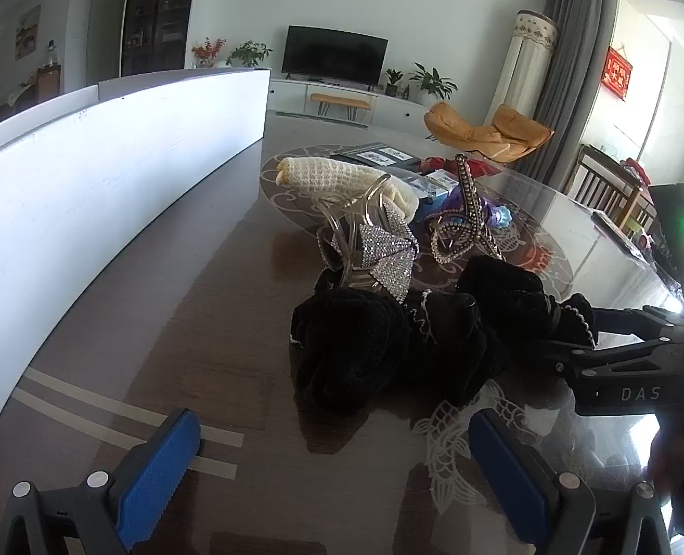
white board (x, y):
(80,193)
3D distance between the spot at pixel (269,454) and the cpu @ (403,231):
not in view
